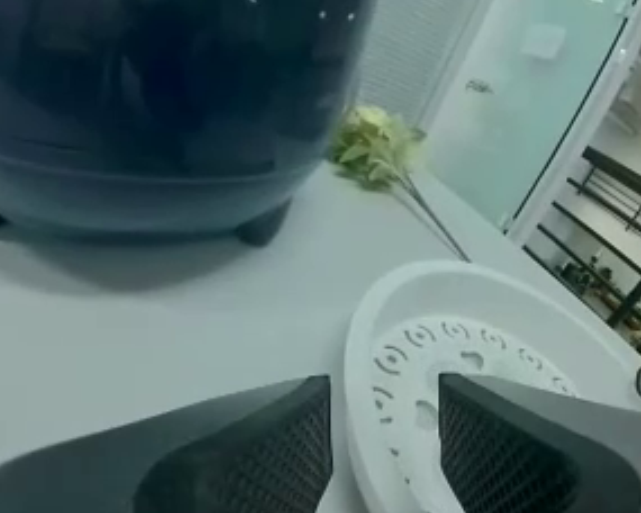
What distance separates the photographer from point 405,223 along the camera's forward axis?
13.98 inches

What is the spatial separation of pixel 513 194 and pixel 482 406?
6.778 ft

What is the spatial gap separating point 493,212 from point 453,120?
785mm

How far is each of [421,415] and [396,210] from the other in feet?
0.823

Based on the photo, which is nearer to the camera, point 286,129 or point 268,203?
point 286,129

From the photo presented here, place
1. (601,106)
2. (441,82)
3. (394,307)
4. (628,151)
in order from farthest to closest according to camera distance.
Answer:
(628,151), (601,106), (441,82), (394,307)

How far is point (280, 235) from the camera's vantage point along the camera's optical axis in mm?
267

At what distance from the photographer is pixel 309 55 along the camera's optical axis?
144 millimetres

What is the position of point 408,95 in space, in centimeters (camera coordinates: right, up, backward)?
(31.6, 60.2, -115.3)

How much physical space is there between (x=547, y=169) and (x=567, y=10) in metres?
0.980

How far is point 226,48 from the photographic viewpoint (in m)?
0.118

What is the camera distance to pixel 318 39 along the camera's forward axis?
142mm

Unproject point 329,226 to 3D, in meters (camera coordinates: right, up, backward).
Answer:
(0.008, 0.026, -0.301)

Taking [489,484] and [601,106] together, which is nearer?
[489,484]

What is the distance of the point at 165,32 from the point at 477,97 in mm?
2400

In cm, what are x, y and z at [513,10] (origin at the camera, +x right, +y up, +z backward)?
(122.4, 161.4, -164.9)

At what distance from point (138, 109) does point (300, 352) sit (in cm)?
13.8

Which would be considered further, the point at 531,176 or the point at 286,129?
the point at 531,176

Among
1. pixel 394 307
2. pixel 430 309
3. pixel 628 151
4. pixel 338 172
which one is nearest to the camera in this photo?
pixel 394 307

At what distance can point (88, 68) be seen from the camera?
10.2 cm

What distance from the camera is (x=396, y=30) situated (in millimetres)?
975

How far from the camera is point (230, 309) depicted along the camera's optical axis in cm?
19.4

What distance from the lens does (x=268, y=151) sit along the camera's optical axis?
163mm
